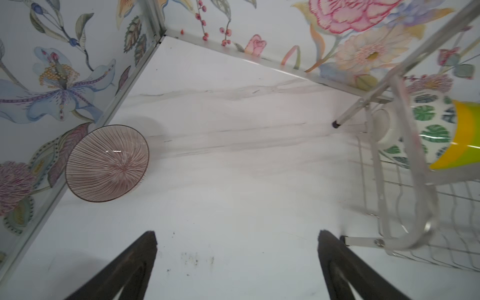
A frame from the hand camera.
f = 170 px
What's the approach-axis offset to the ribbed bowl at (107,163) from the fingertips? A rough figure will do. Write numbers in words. nineteen centimetres
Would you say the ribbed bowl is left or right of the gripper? left
